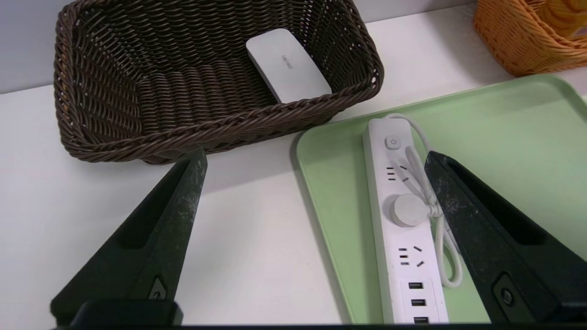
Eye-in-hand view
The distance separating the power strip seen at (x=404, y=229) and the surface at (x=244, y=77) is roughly 269 millimeters.
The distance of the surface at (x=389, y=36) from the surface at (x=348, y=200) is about 275 millimeters.
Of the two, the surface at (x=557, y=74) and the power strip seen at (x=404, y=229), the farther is the surface at (x=557, y=74).
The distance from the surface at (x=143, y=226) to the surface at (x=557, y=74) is 554 millimeters.
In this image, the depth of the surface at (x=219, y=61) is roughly 401 millimeters.
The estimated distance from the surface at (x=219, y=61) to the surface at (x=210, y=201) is 196 millimeters.
